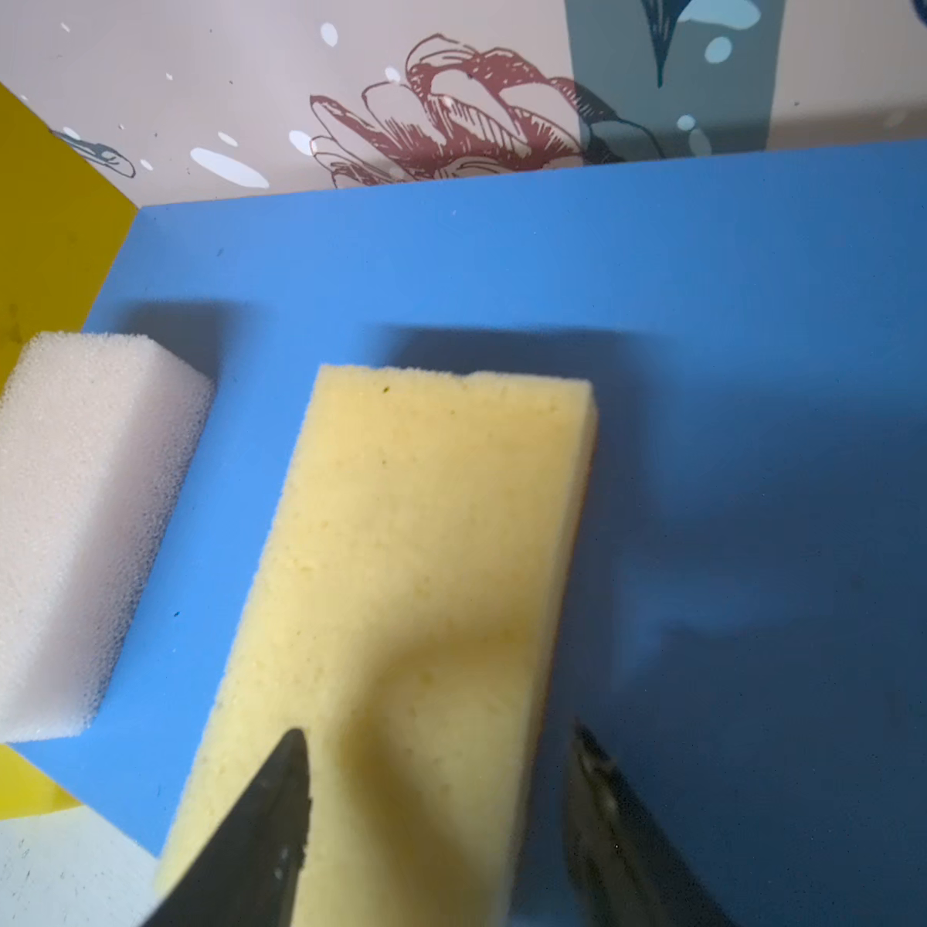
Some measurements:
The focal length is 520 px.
Does the pale yellow sponge at pixel (402, 564) fall outside a 6.1 cm radius around the gripper's fingertips?
=> No.
With the cream sponge at pixel (48, 530) as the goal, is the required motion of the pale yellow sponge at pixel (402, 564) to the left or to the right in the image?
=> Left.
Is the blue board at pixel (820, 321) right or left of the gripper's fingertips from this viewpoint?
=> Right.
In screen terms, is the blue board at pixel (820, 321) up or down from the cream sponge at pixel (48, 530)?
=> Up.
